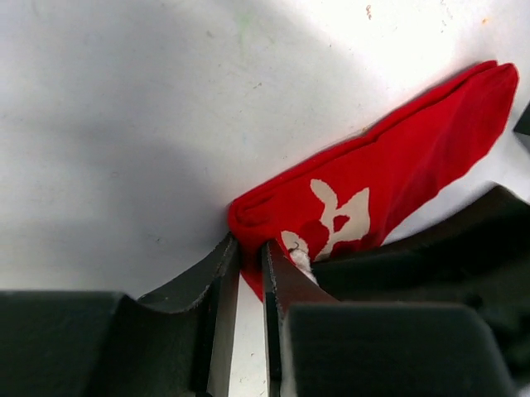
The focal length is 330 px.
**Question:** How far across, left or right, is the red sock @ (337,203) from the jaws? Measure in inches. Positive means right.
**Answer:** 1.8

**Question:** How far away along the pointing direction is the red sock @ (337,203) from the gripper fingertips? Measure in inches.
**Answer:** 1.1

